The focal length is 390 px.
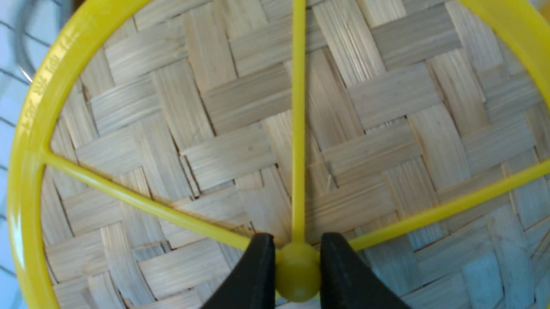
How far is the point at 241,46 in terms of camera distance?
146 mm

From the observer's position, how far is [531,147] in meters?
0.138

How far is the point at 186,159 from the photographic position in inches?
5.71

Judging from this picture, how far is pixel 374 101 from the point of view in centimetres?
14.4

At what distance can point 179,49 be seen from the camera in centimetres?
14.8

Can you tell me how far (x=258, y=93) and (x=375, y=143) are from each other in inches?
1.88

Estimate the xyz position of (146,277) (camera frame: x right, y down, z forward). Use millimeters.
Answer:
(-51, 43, 145)

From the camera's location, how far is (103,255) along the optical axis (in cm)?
14.6

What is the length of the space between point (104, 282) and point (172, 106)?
7.1 centimetres

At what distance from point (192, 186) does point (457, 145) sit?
3.85 inches

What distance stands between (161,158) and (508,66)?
0.422 feet

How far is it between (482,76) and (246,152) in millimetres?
89

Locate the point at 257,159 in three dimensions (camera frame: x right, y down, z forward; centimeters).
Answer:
(-1.0, -0.1, 14.5)

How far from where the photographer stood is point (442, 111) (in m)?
0.141

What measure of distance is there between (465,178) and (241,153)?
8.1 centimetres

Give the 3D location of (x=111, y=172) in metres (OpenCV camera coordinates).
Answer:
(-0.065, 0.004, 0.149)

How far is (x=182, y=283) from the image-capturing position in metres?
0.143

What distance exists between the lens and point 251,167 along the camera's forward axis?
0.473 ft
